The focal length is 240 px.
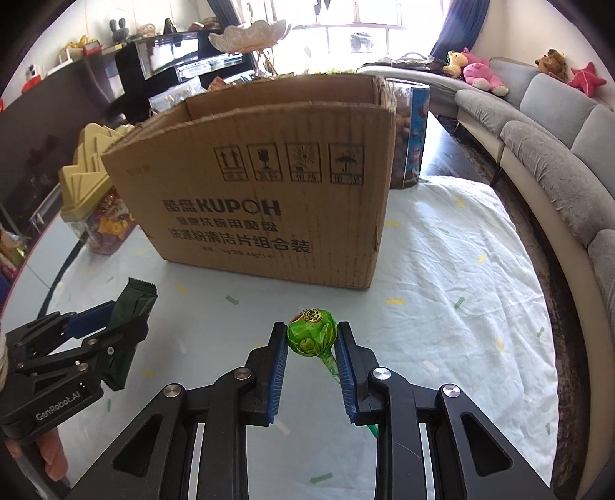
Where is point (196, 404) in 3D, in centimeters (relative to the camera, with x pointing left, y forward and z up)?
(3.7, 6.1, -4.5)

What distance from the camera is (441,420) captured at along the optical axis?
0.174ft

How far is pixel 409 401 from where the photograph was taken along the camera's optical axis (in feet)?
0.193

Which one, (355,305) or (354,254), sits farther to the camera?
(355,305)

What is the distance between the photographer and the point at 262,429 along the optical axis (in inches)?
5.34

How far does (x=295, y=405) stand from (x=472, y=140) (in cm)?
196.9

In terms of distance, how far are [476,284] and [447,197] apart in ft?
0.428

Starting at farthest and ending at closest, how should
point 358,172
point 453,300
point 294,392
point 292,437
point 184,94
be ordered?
point 184,94
point 453,300
point 294,392
point 292,437
point 358,172

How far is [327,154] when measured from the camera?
0.104 metres

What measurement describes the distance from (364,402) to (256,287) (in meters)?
0.163

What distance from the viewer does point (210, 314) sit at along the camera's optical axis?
0.198 metres

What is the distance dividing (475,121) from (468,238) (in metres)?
1.355

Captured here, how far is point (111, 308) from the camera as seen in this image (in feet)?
0.440

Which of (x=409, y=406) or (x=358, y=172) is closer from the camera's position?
(x=409, y=406)

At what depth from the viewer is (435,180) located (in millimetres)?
286

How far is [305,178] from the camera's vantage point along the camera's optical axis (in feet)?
0.389

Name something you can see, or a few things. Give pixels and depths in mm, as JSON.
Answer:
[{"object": "green lollipop", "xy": [311, 332], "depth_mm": 97}]

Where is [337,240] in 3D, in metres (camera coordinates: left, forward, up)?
(-0.017, 0.152, 0.016)
